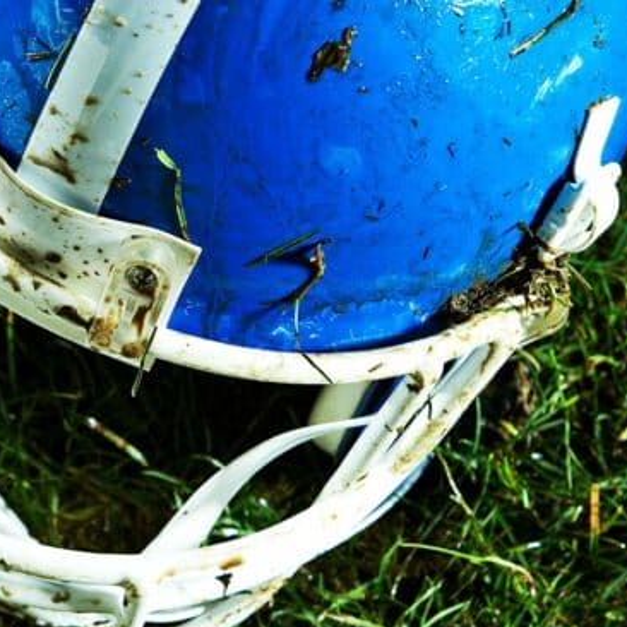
Find the depth of the chin strap buckle. Measure in cm. No need to be exact. ~65 centimetres.
How far away from the viewer does pixel (x=216, y=209) sit, in cm? No need to be exact. ~63 centimetres.
Depth reading at pixel (x=206, y=295), in cm? No need to be exact. ~65 centimetres.
What's the depth of pixel (x=441, y=528) in this frame, in cm? No need to be exact. ~87 centimetres.
